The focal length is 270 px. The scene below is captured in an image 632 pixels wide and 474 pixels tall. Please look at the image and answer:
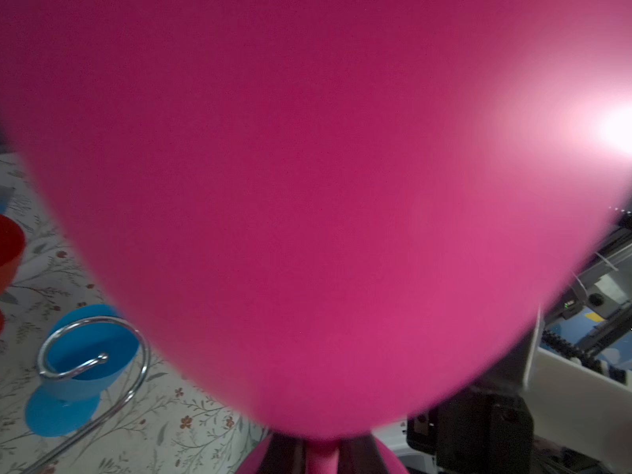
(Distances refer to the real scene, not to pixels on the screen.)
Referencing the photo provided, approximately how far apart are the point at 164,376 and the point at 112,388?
7.4 centimetres

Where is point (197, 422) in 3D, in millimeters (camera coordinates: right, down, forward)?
(-201, 294, 454)

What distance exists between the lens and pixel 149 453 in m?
0.39

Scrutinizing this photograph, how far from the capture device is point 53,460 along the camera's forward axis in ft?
1.09

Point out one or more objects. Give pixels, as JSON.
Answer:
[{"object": "bowl", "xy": [309, 205]}]

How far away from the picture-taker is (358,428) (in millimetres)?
68

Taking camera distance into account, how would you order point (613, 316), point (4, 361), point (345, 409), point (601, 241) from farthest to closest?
point (601, 241) → point (613, 316) → point (4, 361) → point (345, 409)

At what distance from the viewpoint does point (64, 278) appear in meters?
0.46

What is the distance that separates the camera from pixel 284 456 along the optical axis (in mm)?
61

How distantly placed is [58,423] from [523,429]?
1.677ft

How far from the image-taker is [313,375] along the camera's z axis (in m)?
0.06

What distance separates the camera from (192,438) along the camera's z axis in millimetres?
435

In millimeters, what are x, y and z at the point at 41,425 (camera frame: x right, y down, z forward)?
(-348, 223, 341)

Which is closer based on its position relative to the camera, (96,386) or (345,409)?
(345,409)

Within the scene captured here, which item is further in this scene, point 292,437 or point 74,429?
point 74,429

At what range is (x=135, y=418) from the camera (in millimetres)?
405

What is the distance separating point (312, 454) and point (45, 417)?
1.569ft

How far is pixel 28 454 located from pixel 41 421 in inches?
1.24
